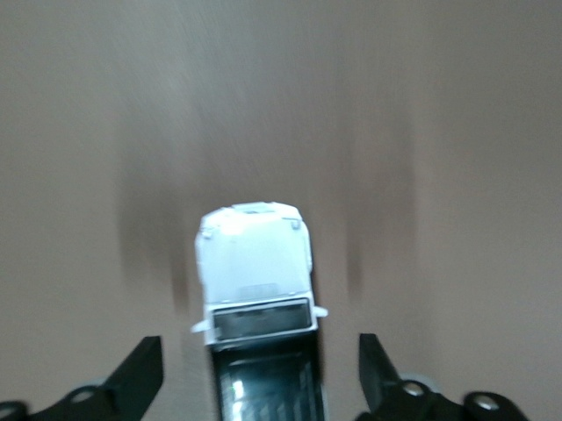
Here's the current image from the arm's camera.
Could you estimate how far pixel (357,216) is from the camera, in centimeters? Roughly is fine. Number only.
18
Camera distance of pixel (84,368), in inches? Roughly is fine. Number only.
7
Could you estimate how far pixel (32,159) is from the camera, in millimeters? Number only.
167
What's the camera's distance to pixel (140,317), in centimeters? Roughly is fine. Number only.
18
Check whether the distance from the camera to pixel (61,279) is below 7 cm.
No
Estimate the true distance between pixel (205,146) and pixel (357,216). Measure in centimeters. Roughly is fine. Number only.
9
